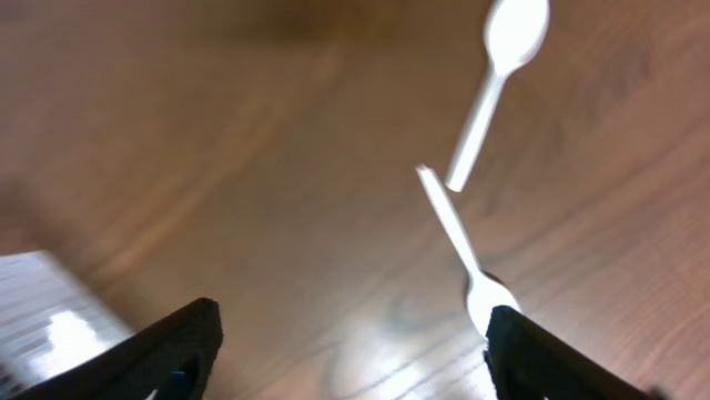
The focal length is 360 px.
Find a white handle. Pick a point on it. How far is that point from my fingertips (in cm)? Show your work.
Where the fingertips would meet: at (350, 330), depth ≈ 9.5 cm
White handle: at (469, 145), depth ≈ 30.2 cm
Forward = object depth - fingertip depth = 30.2 - 9.5 = 20.7 cm
Right of the fingertips ≈ 9.9 cm
Down from the fingertips ≈ -8.0 cm
Total distance = √(forward² + right² + down²) = √(20.7² + 9.9² + (-8.0)²) = 24.3 cm
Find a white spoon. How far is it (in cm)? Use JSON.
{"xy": [518, 17], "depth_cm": 29.0}
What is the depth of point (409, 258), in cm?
31.5
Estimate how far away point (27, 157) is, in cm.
34.8
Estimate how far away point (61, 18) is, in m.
0.333
